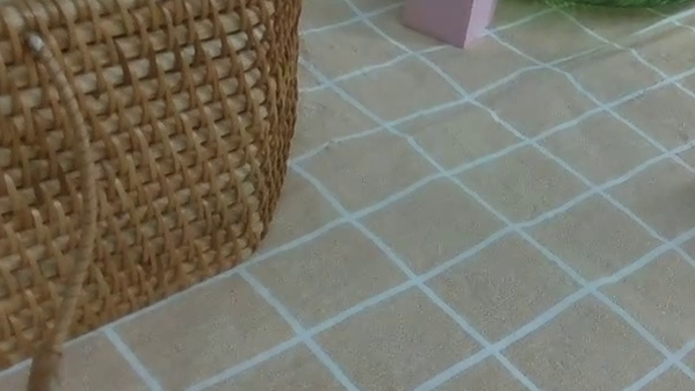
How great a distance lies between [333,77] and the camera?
1.618 ft

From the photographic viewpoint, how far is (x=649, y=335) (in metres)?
0.370

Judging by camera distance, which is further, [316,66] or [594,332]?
[316,66]

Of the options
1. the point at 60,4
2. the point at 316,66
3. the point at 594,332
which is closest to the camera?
the point at 60,4

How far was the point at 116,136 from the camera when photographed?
304 mm

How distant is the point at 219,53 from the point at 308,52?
19.8 cm

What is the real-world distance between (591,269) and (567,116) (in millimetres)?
110

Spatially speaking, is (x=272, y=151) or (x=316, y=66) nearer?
(x=272, y=151)

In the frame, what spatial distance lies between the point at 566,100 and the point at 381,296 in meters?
0.171

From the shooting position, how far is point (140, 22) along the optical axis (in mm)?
289

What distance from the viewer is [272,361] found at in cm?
34.8

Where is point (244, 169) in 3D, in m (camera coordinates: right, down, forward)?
(-0.034, -0.008, 0.350)

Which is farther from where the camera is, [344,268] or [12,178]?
[344,268]

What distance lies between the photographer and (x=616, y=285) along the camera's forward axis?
0.391 meters

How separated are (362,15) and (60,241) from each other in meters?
0.267

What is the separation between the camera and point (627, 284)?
39.3cm

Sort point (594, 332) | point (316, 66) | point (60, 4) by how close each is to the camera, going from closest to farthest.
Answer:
point (60, 4), point (594, 332), point (316, 66)

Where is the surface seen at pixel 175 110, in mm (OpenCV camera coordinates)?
(-50, -25, 312)

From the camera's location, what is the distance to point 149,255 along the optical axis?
0.343 meters

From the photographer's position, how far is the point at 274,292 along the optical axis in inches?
14.72

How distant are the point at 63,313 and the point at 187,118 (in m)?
0.070

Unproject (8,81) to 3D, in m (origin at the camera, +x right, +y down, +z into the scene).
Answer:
(-0.084, -0.029, 0.273)

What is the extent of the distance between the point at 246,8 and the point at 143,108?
0.042 m
